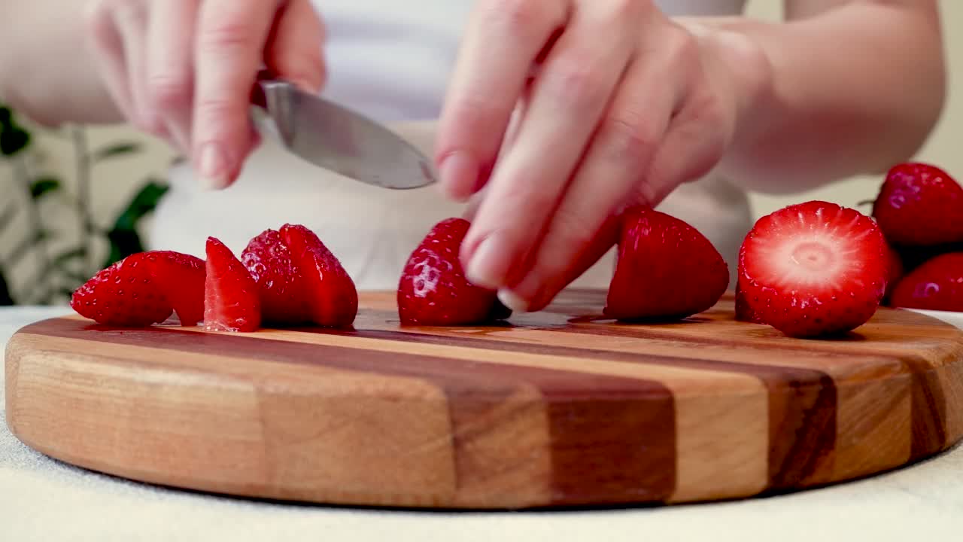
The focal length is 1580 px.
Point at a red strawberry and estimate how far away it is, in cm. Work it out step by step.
Pixel: (814, 269)
Edge pixels: (739, 275), (887, 265)
Span in the image = √((887 − 739)² + (275 − 265)²) = 148 px
True span ≈ 3.7 cm
Depth = focal length × true span / span in the image = 1580 × 3.7 / 148 = 39.5 cm
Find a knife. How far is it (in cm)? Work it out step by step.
Pixel: (340, 137)
Edge pixels: (251, 92), (430, 184)
Span in the image = √((430 − 251)² + (184 − 92)²) = 201 px
True span ≈ 5.7 cm
Depth = focal length × true span / span in the image = 1580 × 5.7 / 201 = 44.8 cm
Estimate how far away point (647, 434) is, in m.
0.32
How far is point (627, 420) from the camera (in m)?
0.32
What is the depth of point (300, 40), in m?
0.46
